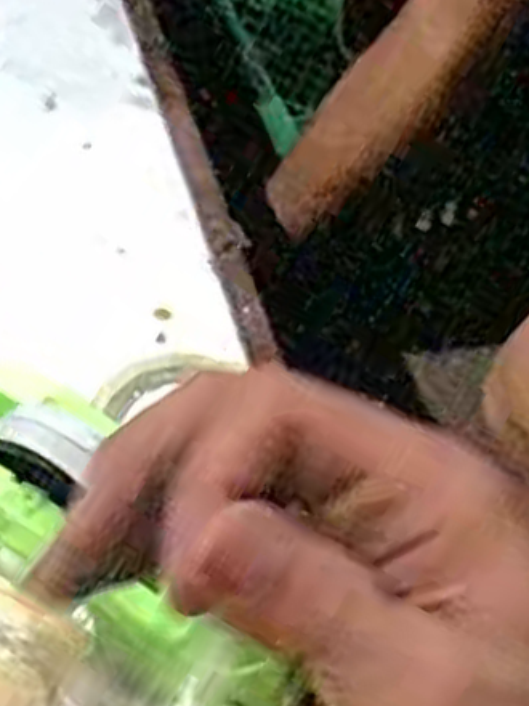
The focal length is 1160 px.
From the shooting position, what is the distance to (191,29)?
0.991 metres

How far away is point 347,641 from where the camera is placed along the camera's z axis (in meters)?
0.215

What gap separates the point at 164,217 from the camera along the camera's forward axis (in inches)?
28.69

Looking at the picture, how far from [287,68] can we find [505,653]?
80.8cm

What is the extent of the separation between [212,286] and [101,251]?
0.079 m

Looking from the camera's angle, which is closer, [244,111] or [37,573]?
[37,573]

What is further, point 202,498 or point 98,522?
point 98,522

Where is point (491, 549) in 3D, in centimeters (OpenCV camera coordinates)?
(4.4, 3.8, 22.7)

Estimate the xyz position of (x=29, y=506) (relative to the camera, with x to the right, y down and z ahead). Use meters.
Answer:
(-0.098, 0.064, 0.478)

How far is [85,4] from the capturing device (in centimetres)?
86.6

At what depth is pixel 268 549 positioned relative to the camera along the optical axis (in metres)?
0.215

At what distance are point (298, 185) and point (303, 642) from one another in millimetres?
757

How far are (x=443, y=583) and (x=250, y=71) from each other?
32.33 inches

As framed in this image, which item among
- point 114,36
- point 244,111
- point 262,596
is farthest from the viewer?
point 244,111

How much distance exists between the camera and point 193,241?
0.711m

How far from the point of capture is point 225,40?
3.242 ft

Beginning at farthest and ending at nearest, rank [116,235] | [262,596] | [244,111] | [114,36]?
[244,111], [114,36], [116,235], [262,596]

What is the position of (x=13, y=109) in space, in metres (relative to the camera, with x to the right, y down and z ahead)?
(-0.170, -0.164, 0.789)

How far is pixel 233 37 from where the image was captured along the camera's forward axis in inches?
38.70

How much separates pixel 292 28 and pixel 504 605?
0.784 meters

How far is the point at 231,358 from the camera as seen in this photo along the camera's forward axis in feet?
2.128

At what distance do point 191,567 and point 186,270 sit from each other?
1.627 feet
